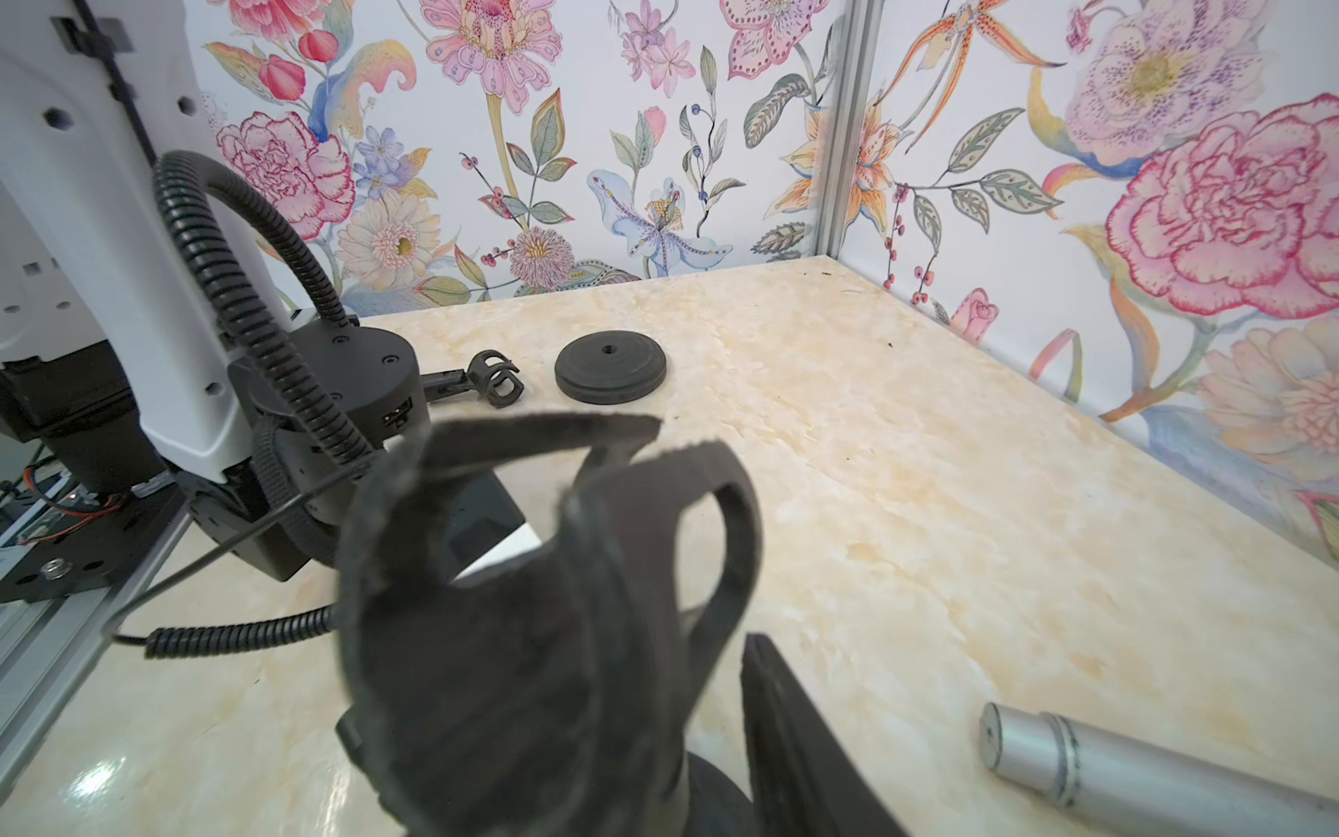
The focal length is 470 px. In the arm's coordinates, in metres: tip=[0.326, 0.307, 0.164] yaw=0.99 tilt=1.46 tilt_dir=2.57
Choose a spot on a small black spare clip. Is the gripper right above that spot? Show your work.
Small black spare clip: pixel (496, 378)
Where the gripper would land: below the picture
Gap right in the picture ≈ -0.157 m
Gap up in the picture ≈ 0.338 m
Picture right, in the arm's axes = (cos(yaw), sin(yaw)) = (cos(0.99), sin(0.99)) = (0.549, 0.836)
Picture up, in the arm's axes = (-sin(yaw), cos(yaw)) = (-0.836, 0.549)
Move = gap right × picture right + gap up × picture up = -0.157 × (0.549, 0.836) + 0.338 × (-0.836, 0.549) = (-0.369, 0.054) m
Target = tip + move = (0.326, 0.307) + (-0.369, 0.054) = (-0.043, 0.361) m
Length of the move = √((-0.369)² + 0.054²) = 0.373 m
Lined up (within 0.02 m)? 0.373 ≥ 0.02, so no
